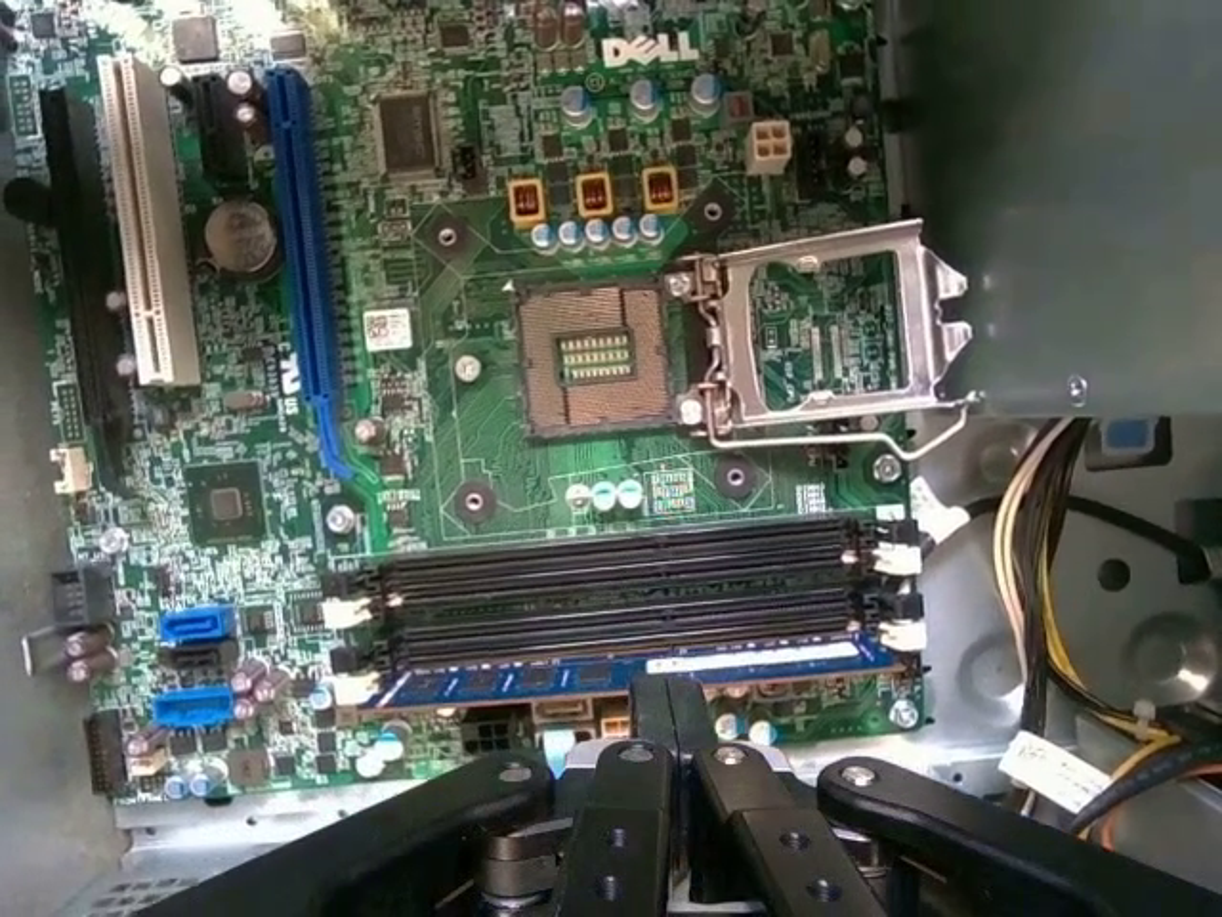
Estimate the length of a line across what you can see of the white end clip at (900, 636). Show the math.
True size: about 1.2 cm
Edges: (879, 638), (926, 634)
Apparent size = sqrt((926 - 879)^2 + (638 - 634)^2) = 47 px
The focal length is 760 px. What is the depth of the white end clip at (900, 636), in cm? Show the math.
Depth = focal length * true size / apparent size = 760 * 1.2 / 47 = 19.4 cm
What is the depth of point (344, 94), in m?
0.21
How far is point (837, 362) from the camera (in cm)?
21.4
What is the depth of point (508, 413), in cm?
21.5
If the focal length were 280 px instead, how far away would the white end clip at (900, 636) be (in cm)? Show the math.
Depth = focal length * true size / apparent size = 280 * 1.2 / 47 = 7.1 cm
